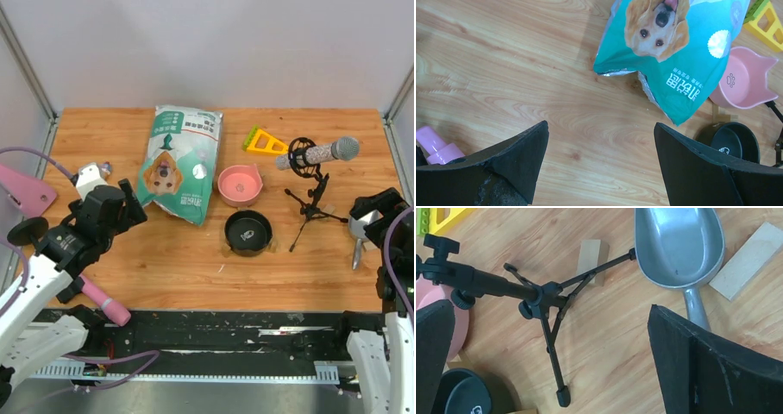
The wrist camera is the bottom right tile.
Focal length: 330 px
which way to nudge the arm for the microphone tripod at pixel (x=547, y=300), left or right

Confirmed: left.

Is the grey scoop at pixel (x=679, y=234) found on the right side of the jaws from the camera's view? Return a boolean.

True

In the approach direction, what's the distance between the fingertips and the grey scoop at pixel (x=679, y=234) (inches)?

The grey scoop at pixel (x=679, y=234) is 6.5 in ahead.

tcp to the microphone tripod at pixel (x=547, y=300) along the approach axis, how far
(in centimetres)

I'd say 11.8 cm.

